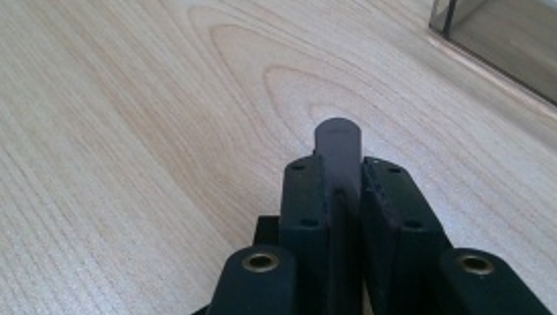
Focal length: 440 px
### Is it the surface at <399, 137> or the small dark peg at pixel <338, 145> that's farther from the camera? Tell me briefly.
Probably the surface at <399, 137>.

### Give me the range from the camera to the surface at <37, 161>. Tell me briefly.
13.6 cm from the camera.

### Distance of the surface at <474, 267> from the lens? Tell me briefly.
Close to 6.7 cm.

### how far apart the small dark peg at pixel <338, 145> and the surface at <474, 267>
Tell me briefly.
About 4.4 cm apart.

### How far is the surface at <82, 248> from where the picture was taken? Tell me briefly.
The depth is 11.9 cm.

### Find the real distance, not the image one, between the surface at <196, 74> and the surface at <82, 248>. Tell me briefly.
6.5 cm or so.

### From this vantage point, how far off is the surface at <366, 173>? Tell me briefly.
About 9.2 cm.

### How far is the surface at <37, 161> to the surface at <399, 137>? Tell me briefly.
I get 10.8 cm.

